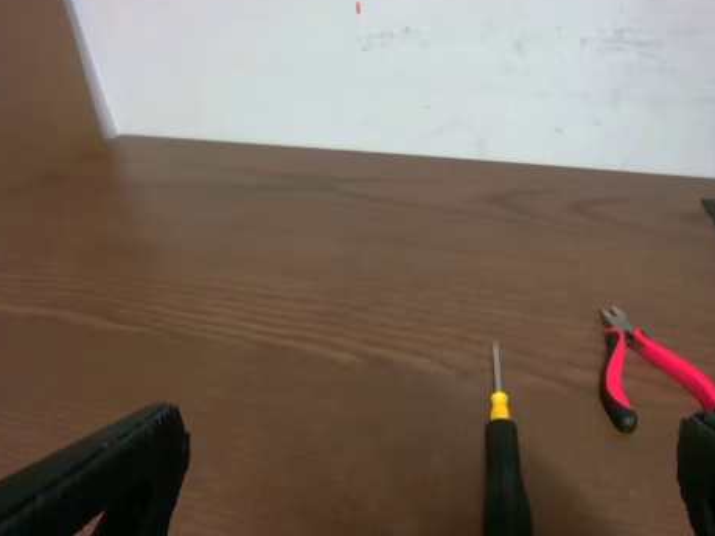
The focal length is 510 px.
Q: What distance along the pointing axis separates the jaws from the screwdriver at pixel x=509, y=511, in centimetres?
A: 9.2 cm
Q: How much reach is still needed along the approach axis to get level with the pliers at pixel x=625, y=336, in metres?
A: 0.221 m
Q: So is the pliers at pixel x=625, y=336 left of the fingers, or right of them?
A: right
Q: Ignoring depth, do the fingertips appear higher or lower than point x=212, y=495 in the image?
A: higher
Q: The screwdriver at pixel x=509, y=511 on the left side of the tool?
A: no
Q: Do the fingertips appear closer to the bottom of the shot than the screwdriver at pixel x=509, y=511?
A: no
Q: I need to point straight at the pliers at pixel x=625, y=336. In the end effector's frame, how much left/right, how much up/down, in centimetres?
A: 13.4 cm right, then 13.2 cm down
